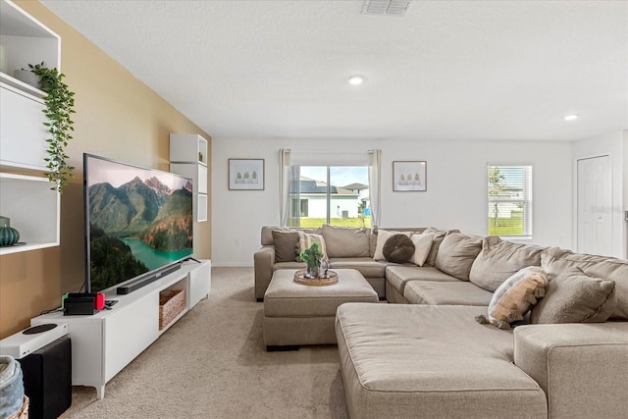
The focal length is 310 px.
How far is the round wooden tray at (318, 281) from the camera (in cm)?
273.2
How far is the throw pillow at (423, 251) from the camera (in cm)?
362.3
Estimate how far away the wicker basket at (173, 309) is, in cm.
280.5
